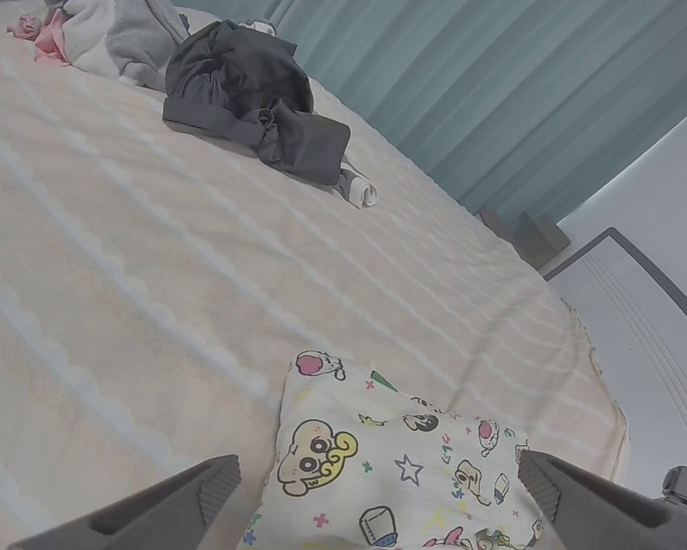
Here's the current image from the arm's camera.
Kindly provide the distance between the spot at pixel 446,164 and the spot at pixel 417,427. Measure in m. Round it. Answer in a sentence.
A string stretched from the spot at pixel 446,164 to the spot at pixel 417,427 would measure 1.45 meters.
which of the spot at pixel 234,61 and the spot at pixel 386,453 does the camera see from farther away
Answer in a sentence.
Of the spot at pixel 234,61 and the spot at pixel 386,453, the camera is farther from the spot at pixel 234,61.
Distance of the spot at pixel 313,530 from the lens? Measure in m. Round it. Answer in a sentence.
The distance from the camera to the spot at pixel 313,530 comes out to 0.13 meters.
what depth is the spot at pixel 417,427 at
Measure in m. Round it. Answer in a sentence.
The estimated depth of the spot at pixel 417,427 from the camera is 0.21 meters.
